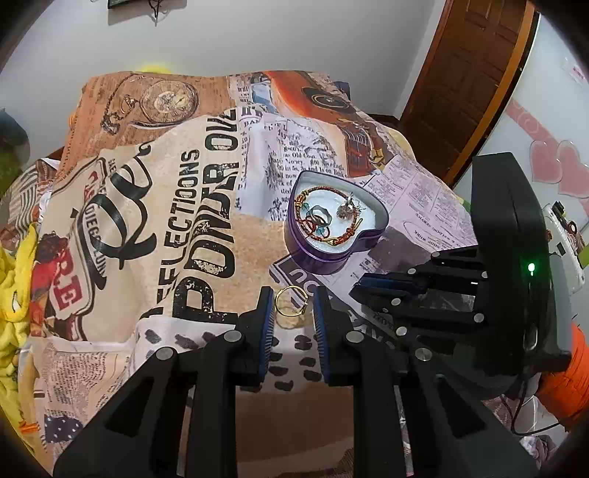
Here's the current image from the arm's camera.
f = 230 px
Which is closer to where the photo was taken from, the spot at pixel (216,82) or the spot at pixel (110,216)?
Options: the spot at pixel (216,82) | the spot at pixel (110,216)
the spot at pixel (110,216)
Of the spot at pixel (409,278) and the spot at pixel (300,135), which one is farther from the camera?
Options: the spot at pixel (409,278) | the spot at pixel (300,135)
the spot at pixel (300,135)
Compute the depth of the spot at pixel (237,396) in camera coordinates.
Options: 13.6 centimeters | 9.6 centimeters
9.6 centimeters
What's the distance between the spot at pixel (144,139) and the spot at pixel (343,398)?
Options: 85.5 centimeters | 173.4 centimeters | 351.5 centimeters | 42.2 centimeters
42.2 centimeters
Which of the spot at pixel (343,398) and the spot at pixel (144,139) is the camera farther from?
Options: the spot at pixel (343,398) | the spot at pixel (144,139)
the spot at pixel (144,139)
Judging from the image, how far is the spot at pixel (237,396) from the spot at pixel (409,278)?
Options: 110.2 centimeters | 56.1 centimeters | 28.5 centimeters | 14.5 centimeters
14.5 centimeters
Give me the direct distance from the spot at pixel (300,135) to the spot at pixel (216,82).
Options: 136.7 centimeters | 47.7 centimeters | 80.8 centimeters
47.7 centimeters
